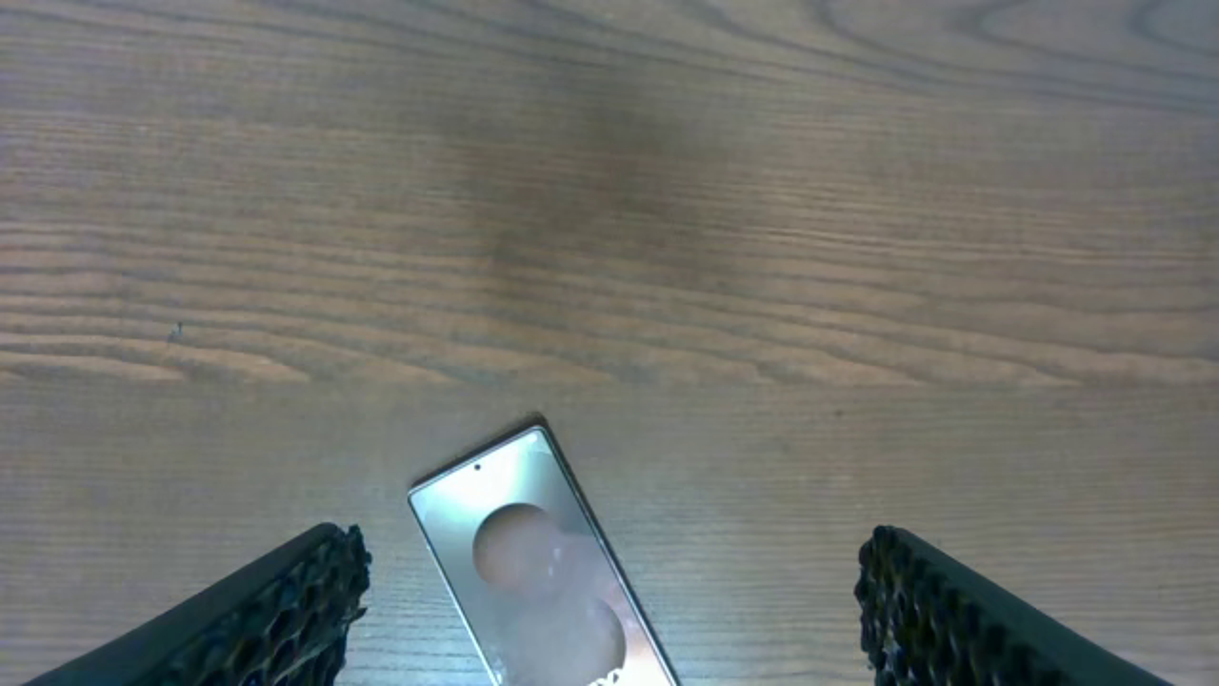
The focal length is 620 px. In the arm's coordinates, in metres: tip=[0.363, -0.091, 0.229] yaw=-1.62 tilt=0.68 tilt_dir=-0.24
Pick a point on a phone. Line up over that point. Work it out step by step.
Phone: pixel (547, 606)
Spot straight below the gripper: (544, 500)
Error right in the picture ~ 0.004 m
Error up in the picture ~ -0.053 m
Picture right, in the arm's axes = (cos(yaw), sin(yaw)) = (cos(-1.62), sin(-1.62)) = (-0.049, -0.999)
Picture up, in the arm's axes = (-sin(yaw), cos(yaw)) = (0.999, -0.049)
Move = error right * picture right + error up * picture up = 0.004 * (-0.049, -0.999) + (-0.053) * (0.999, -0.049) = (-0.053, -0.001) m
Target = tip + move = (0.363, -0.091) + (-0.053, -0.001) = (0.310, -0.092) m
Length of the move = sqrt((-0.053)**2 + (-0.001)**2) = 0.053 m
Already lined up (within 0.02 m)? 0.053 >= 0.02, so no
